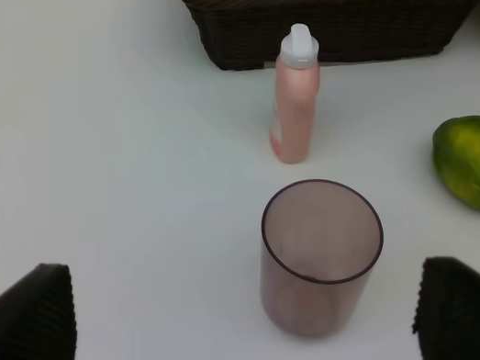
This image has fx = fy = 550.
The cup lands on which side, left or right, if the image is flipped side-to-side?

left

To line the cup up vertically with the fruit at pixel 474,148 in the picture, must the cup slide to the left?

no

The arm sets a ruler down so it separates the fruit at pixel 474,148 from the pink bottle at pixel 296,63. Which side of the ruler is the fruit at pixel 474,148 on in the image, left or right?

right

